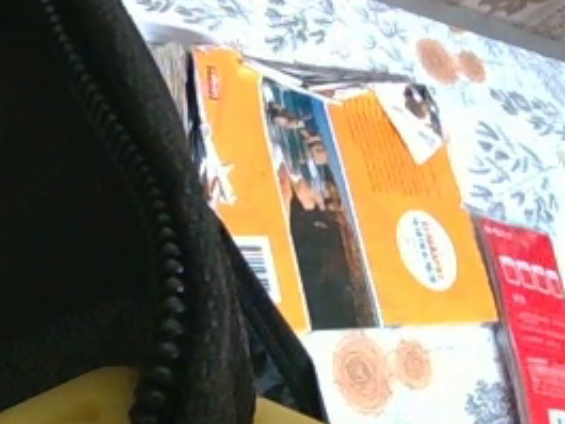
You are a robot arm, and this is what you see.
Depth of the spot at (x=459, y=186) from the viewer? Answer in cm. A rough figure will do. -> 59 cm
What's the depth of the spot at (x=386, y=318) in this frame? Answer in cm. A rough figure will do. -> 49 cm
Depth estimate for the spot at (x=433, y=212), please. Answer in cm. A rough figure will do. -> 55 cm
